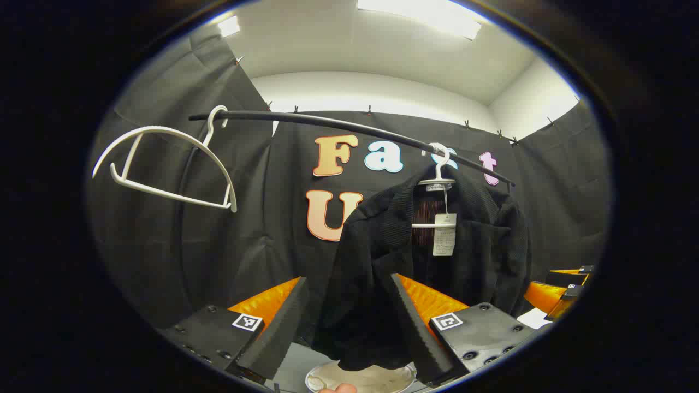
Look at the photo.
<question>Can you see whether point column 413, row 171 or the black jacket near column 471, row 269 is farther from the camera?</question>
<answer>point column 413, row 171</answer>
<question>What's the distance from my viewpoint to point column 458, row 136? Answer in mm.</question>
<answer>1019mm</answer>
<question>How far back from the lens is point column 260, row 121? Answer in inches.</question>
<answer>37.1in</answer>
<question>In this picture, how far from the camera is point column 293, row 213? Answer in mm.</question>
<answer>1024mm</answer>
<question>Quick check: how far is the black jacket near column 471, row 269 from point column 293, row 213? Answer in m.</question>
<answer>0.975m</answer>
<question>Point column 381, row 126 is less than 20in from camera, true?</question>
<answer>no</answer>
